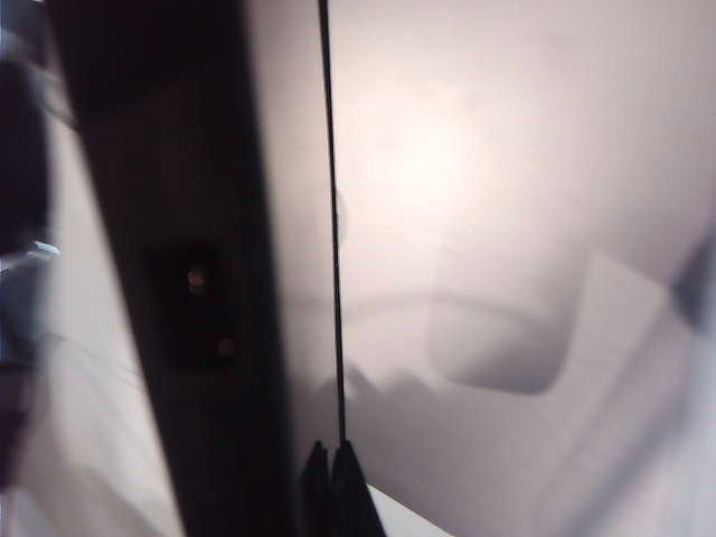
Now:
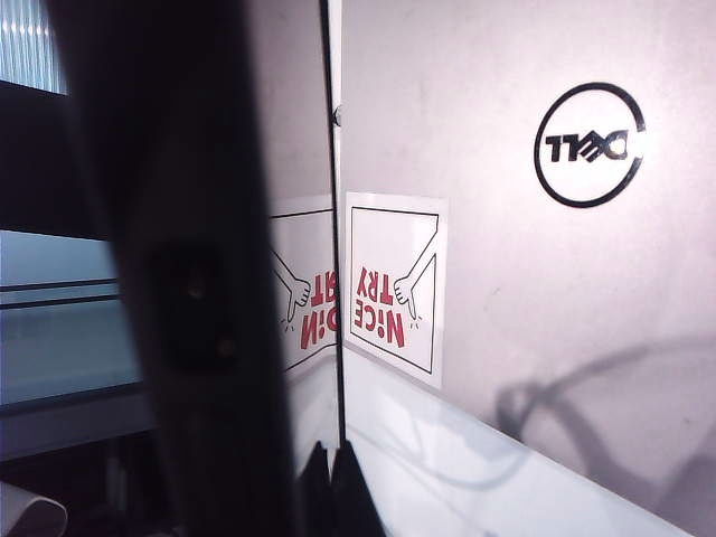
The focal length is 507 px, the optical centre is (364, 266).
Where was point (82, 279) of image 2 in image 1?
out of view
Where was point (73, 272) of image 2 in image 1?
out of view
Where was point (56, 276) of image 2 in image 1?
out of view
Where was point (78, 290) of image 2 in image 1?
out of view
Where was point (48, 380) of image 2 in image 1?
out of view
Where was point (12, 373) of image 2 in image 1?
out of view
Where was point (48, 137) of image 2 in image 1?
out of view
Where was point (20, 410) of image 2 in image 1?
out of view
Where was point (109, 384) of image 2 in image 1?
out of view
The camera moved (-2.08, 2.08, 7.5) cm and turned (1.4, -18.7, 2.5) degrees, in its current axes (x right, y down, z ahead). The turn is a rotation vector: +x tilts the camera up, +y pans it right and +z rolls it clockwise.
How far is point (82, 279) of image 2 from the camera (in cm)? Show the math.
Same point in image 1: out of view, so can't triangulate
Depth by eye ≈ 319.5 cm
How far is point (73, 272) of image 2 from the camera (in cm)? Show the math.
Same point in image 1: out of view, so can't triangulate
Depth by eye ≈ 315.2 cm
